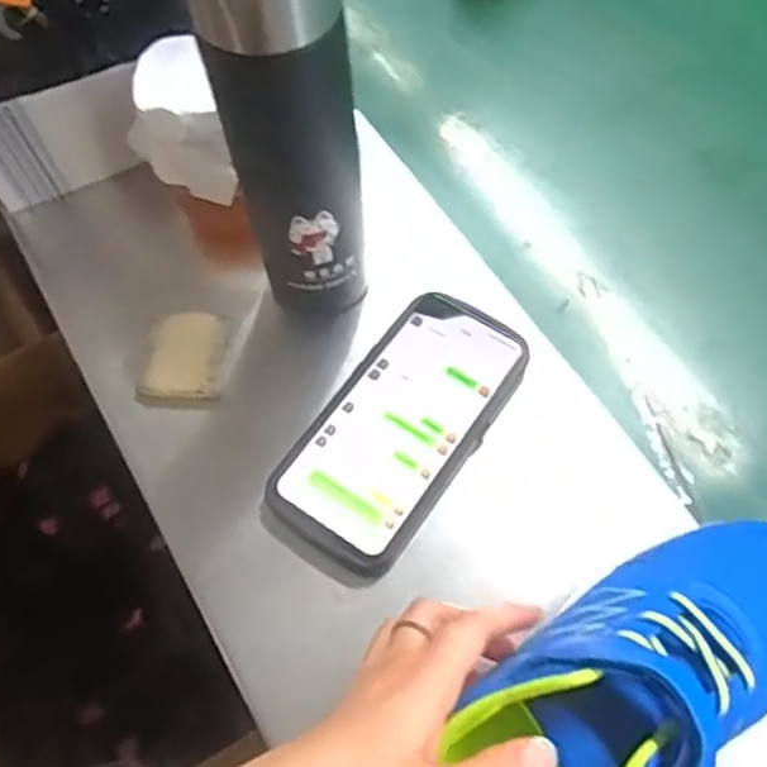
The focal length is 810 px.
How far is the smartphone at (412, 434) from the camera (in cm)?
45.1
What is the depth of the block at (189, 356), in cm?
47.3
